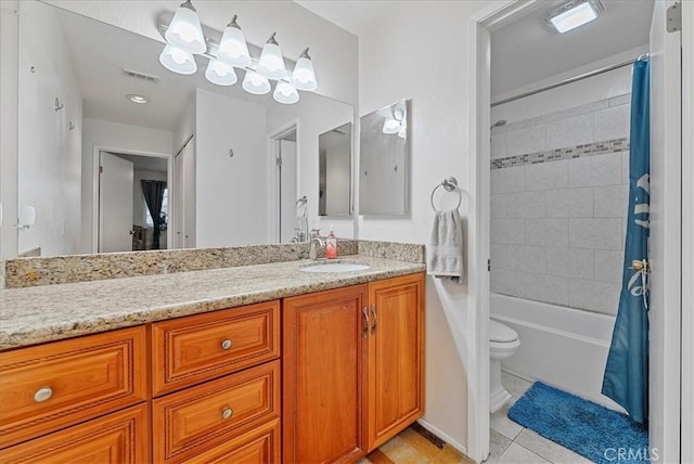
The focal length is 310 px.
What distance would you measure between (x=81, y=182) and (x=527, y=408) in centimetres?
255

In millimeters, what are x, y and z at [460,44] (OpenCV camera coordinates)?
(544, -897, 1486)

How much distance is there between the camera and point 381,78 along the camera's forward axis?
6.33 feet

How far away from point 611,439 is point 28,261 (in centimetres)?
265

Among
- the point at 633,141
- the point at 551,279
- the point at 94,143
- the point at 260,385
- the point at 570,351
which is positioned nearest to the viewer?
the point at 260,385

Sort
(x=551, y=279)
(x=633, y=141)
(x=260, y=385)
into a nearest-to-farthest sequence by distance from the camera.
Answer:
(x=260, y=385)
(x=633, y=141)
(x=551, y=279)

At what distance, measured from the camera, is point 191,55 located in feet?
4.83

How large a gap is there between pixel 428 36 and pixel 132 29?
1391mm

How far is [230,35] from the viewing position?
1.49 meters

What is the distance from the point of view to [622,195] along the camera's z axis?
212cm

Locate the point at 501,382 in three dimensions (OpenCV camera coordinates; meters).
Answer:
(1.04, 1.01, 2.08)

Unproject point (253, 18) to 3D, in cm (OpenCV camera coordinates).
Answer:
(-49, -112, 163)

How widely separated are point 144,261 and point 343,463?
3.95 ft

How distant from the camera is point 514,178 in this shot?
2723 millimetres

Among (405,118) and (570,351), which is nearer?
(405,118)

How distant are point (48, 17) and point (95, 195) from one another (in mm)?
669

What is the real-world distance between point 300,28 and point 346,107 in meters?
0.51

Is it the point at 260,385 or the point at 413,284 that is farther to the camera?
the point at 413,284

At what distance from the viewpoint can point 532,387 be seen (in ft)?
6.78

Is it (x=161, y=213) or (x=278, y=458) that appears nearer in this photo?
(x=278, y=458)

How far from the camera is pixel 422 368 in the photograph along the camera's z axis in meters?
1.64

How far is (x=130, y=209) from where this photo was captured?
1.36 metres

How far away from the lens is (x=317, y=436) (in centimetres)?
120
